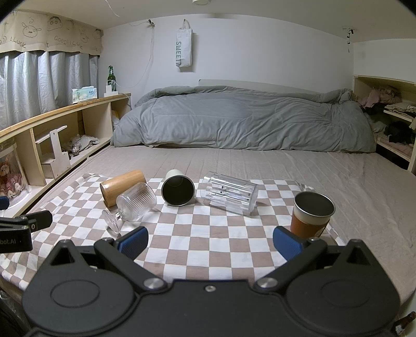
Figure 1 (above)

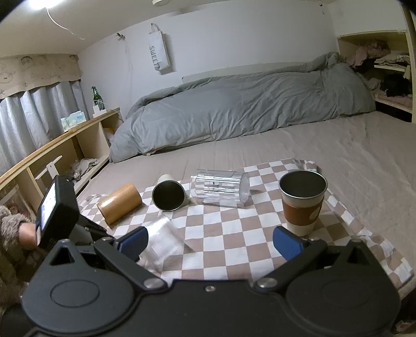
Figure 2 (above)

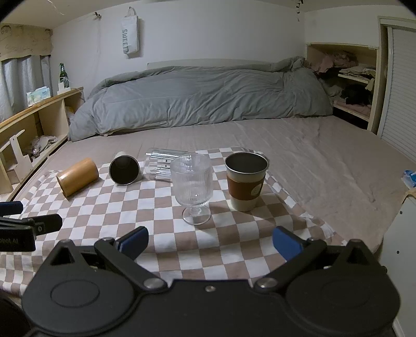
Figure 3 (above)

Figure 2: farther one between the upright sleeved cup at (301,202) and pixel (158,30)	pixel (158,30)
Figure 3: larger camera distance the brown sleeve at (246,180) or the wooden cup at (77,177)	the wooden cup
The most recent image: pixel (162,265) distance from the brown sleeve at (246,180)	21.8 cm
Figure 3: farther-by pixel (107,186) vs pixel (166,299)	42.8 cm
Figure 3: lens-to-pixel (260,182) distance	35.5 cm
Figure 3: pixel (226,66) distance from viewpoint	133.1 cm
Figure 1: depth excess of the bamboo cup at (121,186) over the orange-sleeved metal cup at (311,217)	17.1 cm
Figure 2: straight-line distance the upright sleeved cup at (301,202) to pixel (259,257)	12.3 cm
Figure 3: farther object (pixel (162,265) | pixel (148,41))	pixel (148,41)
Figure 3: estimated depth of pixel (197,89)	114.9 cm
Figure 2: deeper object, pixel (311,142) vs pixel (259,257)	pixel (311,142)
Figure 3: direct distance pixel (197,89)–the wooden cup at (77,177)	94.9 cm
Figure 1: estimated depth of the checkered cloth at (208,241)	37.9 cm
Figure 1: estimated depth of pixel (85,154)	89.9 cm
